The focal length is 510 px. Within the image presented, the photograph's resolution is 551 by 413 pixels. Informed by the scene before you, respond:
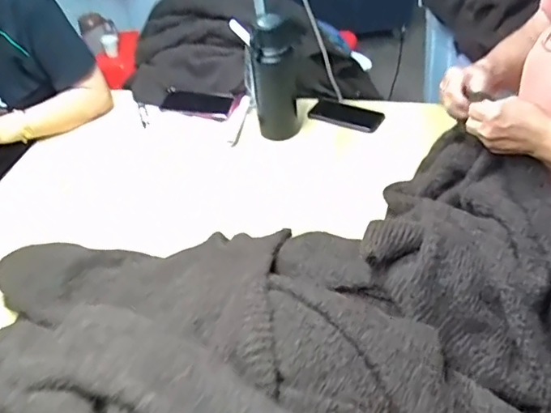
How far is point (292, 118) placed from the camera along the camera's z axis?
1.045m

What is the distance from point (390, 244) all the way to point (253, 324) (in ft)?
0.658

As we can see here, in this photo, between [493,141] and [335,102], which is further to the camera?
[335,102]

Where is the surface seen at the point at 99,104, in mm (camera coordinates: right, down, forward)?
(-406, -236, 1165)

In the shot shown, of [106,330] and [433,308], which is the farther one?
[433,308]

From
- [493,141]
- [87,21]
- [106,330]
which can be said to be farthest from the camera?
[87,21]

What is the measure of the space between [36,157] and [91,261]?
43.4cm

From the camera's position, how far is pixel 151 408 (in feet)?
1.144

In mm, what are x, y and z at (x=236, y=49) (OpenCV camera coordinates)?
(-91, -364, 1174)

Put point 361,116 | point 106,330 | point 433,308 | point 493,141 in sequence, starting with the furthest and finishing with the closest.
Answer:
1. point 361,116
2. point 493,141
3. point 433,308
4. point 106,330

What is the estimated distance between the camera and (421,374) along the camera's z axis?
477mm

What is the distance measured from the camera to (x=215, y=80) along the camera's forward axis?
3.785ft

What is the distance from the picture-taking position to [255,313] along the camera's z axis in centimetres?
51.6

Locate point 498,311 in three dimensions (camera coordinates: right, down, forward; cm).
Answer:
(26.1, 12.3, 59.1)

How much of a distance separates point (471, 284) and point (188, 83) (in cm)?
82.1

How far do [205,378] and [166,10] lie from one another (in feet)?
3.644

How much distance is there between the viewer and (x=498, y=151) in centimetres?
65.8

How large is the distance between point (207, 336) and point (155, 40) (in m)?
0.979

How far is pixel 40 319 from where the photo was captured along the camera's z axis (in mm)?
694

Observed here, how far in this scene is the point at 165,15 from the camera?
1.253 m

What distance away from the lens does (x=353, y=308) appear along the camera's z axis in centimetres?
51.2

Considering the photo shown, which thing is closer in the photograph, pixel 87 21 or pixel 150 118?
pixel 150 118

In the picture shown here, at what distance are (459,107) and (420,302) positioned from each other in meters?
0.295
